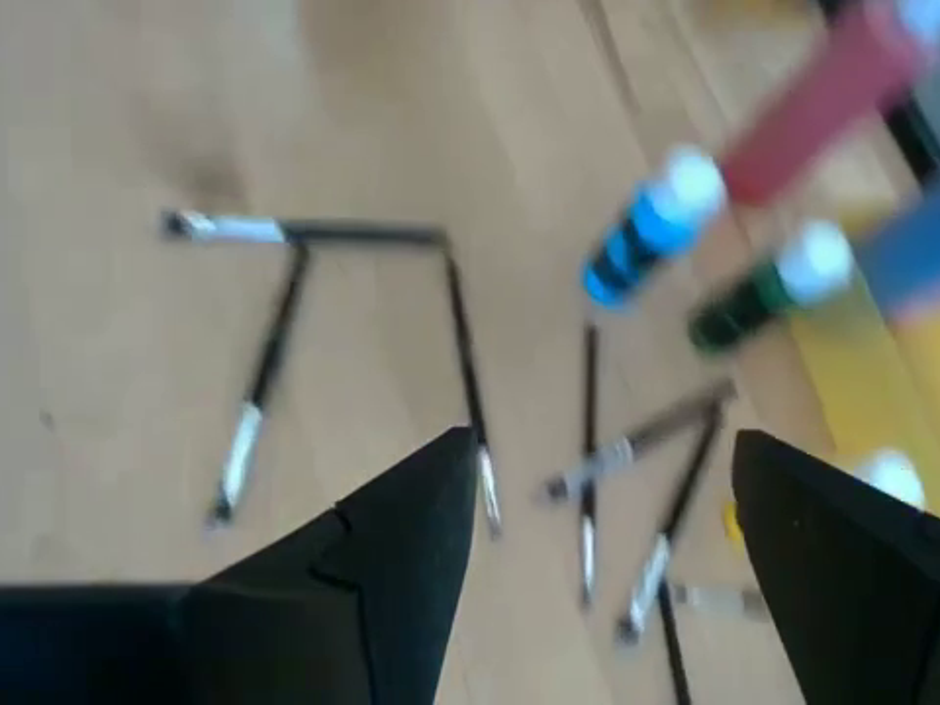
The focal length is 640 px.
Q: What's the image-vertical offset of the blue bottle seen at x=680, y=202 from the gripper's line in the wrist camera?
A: Up 17 mm
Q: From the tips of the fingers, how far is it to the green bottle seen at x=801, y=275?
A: 217 mm
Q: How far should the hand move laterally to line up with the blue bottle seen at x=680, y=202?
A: Right 45 mm
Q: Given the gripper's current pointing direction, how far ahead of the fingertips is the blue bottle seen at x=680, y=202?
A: 187 mm
